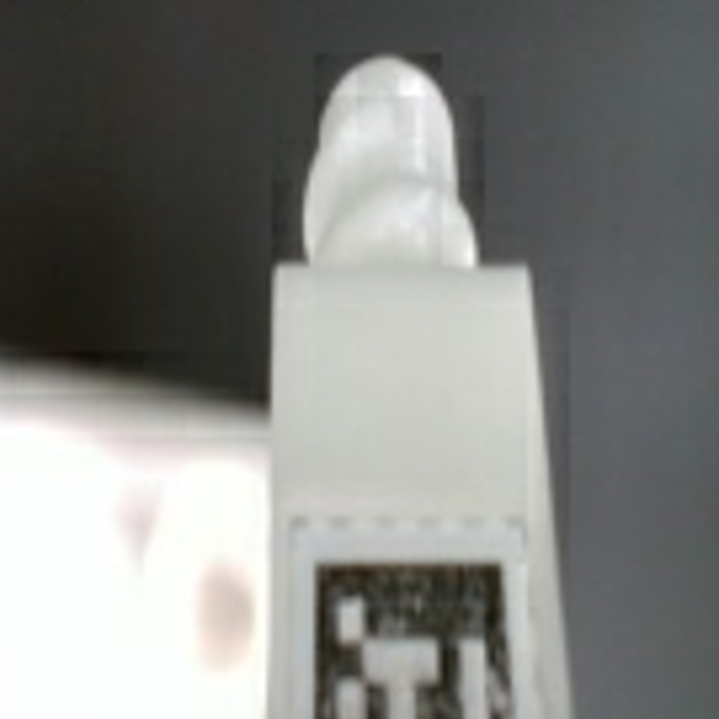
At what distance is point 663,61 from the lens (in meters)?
0.234

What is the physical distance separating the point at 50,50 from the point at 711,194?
0.584 feet

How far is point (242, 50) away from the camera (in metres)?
0.216

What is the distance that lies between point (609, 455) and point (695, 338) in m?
0.031

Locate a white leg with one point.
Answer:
[407, 492]

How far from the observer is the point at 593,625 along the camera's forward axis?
23.5cm

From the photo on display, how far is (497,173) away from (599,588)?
0.072 metres

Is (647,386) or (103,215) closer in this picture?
(103,215)

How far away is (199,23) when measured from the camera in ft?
0.702

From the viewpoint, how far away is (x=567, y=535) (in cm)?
23.4

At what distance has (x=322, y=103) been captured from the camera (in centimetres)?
21.9

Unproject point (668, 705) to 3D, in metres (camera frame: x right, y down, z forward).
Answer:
(0.088, 0.056, 0.239)

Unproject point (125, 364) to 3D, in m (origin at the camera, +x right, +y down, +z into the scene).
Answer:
(-0.059, 0.001, 0.213)

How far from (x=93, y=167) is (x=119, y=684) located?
0.073m

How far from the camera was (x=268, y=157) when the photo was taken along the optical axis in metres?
0.218

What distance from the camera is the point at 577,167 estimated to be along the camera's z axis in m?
0.231

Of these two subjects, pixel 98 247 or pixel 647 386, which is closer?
pixel 98 247
